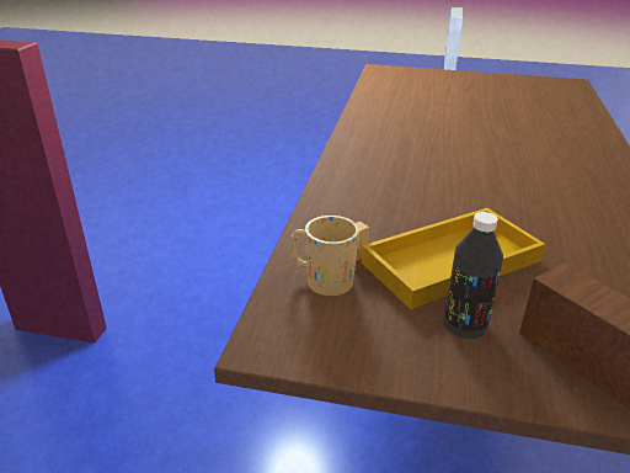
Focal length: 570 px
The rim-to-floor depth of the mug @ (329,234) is 94 mm.
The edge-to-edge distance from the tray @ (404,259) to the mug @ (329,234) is 35 mm.
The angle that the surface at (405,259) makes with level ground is 0°.
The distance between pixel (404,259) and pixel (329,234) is 146 mm.
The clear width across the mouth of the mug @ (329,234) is 74 mm.
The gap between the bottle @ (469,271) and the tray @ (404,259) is 33 mm.
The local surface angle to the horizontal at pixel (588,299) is 0°.
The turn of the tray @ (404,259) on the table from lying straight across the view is 29°.
